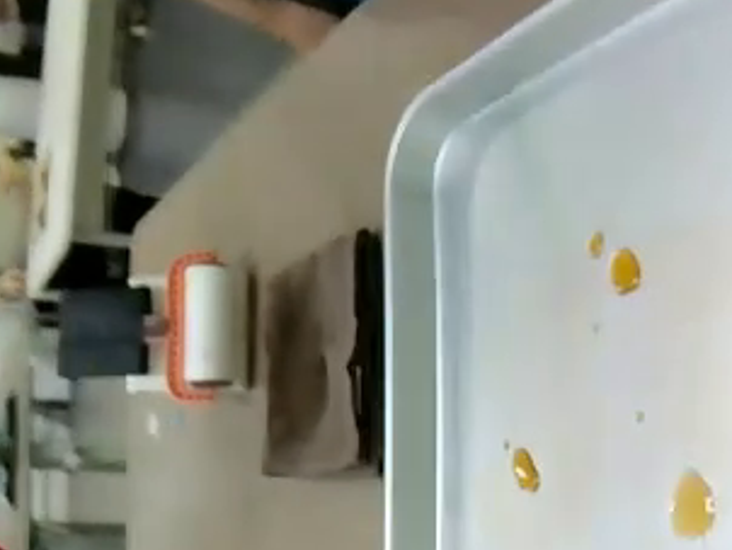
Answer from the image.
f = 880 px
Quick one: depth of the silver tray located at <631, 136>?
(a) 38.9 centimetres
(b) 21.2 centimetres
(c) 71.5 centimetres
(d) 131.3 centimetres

(a) 38.9 centimetres

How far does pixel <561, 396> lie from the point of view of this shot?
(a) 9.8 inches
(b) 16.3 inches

(b) 16.3 inches

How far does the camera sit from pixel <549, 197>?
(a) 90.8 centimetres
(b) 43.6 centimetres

(b) 43.6 centimetres

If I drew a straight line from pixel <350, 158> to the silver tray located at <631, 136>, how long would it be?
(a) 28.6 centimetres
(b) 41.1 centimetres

(a) 28.6 centimetres

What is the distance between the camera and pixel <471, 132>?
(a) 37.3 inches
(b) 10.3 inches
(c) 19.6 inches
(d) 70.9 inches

(c) 19.6 inches

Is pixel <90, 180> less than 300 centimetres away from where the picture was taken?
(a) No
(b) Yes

(b) Yes

